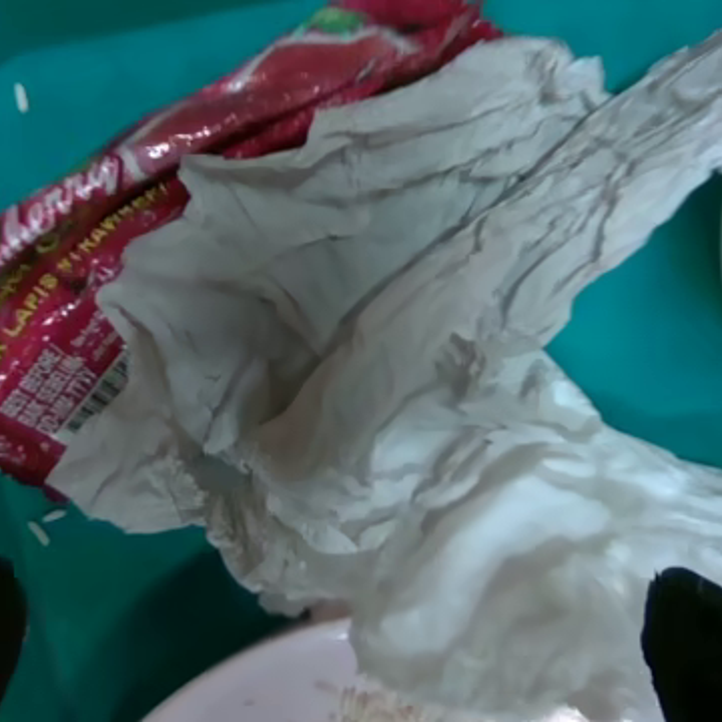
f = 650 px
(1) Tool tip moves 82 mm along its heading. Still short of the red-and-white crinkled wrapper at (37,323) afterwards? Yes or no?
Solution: no
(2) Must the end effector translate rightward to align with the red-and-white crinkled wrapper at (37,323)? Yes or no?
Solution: no
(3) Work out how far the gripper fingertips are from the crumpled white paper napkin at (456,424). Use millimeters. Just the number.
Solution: 41
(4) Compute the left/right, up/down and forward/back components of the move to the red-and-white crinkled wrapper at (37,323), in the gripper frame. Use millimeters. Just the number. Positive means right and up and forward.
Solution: -60, 22, 50
